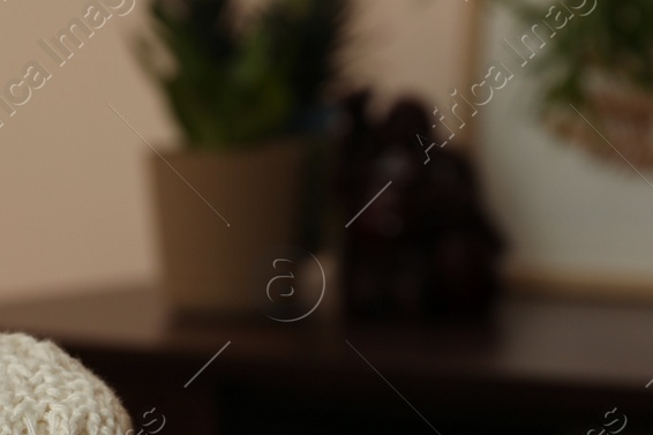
A grasp on the dark decorative figurine at pixel [412, 220] requires a jaw opening of about 0.08 m.
Seen from the camera, the dark decorative figurine at pixel [412, 220] lies at a depth of 1.31 m.
The estimate for the length of the dark decorative figurine at pixel [412, 220] is 0.13 m.
